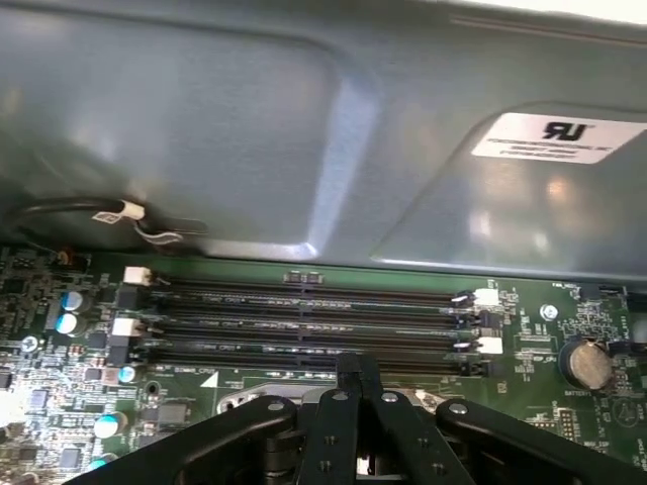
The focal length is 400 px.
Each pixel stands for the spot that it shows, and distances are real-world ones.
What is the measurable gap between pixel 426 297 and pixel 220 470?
0.393ft

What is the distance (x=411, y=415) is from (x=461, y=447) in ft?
0.048

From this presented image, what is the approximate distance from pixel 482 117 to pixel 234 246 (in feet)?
0.400

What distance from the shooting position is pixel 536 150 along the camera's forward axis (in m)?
0.088

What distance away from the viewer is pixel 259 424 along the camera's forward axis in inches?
3.81

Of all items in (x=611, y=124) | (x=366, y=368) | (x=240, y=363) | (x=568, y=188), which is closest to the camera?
(x=611, y=124)

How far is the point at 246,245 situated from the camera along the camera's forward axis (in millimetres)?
174

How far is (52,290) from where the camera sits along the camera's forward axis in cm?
16.8

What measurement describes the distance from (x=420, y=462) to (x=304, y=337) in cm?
9.7

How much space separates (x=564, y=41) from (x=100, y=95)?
0.275 ft

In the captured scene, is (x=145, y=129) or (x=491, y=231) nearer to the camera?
(x=145, y=129)

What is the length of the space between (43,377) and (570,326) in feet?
0.765

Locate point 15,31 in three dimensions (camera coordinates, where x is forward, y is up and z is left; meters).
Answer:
(0.065, 0.035, 0.050)

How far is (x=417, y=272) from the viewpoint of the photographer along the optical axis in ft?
0.609

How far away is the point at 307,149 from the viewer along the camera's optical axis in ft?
0.319

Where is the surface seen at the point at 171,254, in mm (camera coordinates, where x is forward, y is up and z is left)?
(176, -3, 68)

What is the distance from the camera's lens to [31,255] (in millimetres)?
171

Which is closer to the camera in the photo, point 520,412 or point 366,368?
point 366,368

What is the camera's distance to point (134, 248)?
17.1 cm

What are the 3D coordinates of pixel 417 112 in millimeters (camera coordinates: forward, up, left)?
(77, 26, -18)

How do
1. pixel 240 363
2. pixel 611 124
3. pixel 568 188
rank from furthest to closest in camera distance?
1. pixel 240 363
2. pixel 568 188
3. pixel 611 124

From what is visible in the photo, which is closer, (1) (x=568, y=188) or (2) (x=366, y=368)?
(1) (x=568, y=188)

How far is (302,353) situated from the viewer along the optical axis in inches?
6.74
